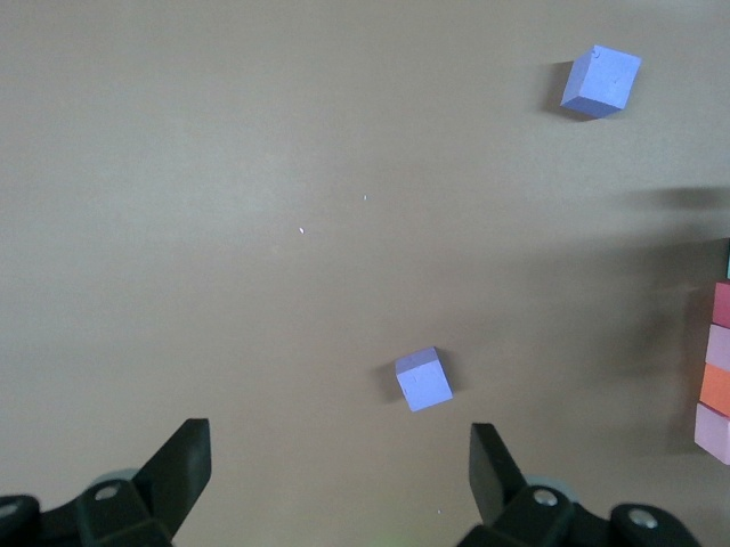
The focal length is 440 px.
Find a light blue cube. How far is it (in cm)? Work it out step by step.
Position in the image: (605, 73)
Edge pixels: (571, 71), (630, 91)
Apparent span = √((630 - 571)² + (91 - 71)²) = 62 px
Actual span ≈ 7.7 cm
Depth = focal length · actual span / apparent span = 440 · 7.7 / 62 = 54.6 cm
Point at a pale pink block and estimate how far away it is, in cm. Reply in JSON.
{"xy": [711, 424], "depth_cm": 63.4}
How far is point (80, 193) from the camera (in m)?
0.621
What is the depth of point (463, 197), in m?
0.616
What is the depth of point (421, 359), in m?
0.613
